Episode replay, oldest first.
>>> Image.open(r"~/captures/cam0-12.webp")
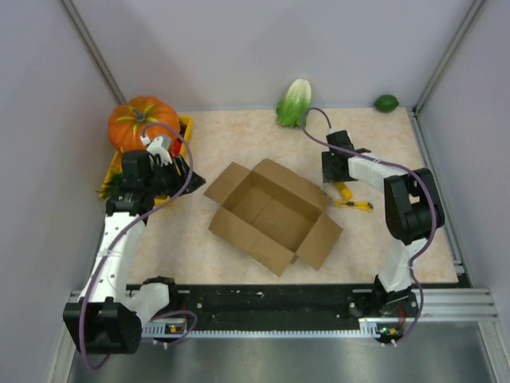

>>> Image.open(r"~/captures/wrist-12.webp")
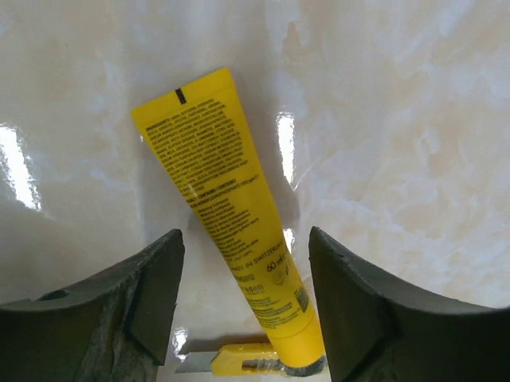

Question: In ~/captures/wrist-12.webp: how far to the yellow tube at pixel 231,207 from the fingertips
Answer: 2.0 centimeters.

